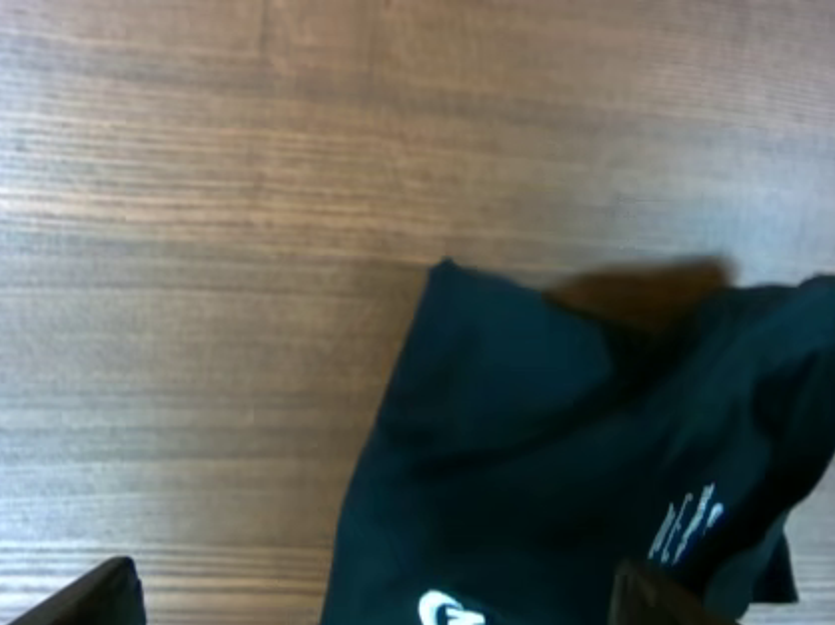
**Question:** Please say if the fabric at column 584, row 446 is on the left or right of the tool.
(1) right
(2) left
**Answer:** (1)

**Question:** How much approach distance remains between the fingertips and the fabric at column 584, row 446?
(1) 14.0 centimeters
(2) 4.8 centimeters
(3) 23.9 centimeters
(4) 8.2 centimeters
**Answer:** (1)

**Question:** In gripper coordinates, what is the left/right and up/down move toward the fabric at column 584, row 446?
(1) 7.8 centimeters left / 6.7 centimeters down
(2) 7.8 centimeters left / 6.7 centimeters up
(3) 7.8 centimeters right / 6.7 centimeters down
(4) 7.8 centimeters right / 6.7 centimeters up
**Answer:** (3)

